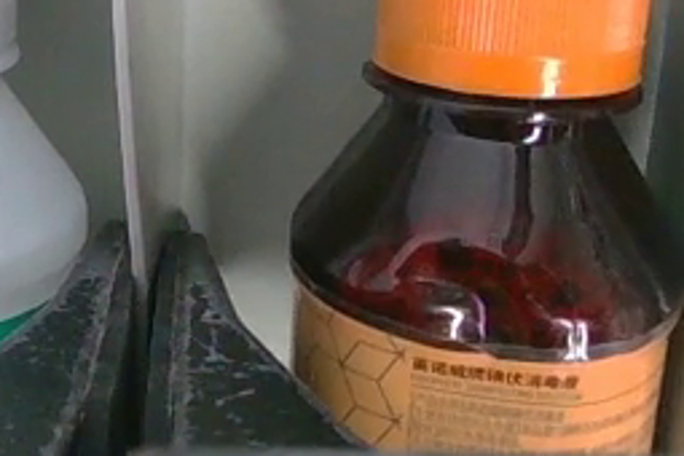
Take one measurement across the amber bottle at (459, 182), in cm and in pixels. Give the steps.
True size ≈ 3.5 cm
Endpoints: (320, 182), (642, 182)
Size in the image = 642 - 320 = 322 px
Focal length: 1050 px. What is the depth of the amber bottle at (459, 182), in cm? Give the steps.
Distance from the camera = focal length · true size / size in the image = 1050 · 3.5 / 322 = 11.4 cm
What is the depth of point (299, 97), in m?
0.15
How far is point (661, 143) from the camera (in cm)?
13.5
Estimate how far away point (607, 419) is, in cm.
11.0
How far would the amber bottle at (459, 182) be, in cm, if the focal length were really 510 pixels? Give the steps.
Distance from the camera = focal length · true size / size in the image = 510 · 3.5 / 322 = 5.5 cm
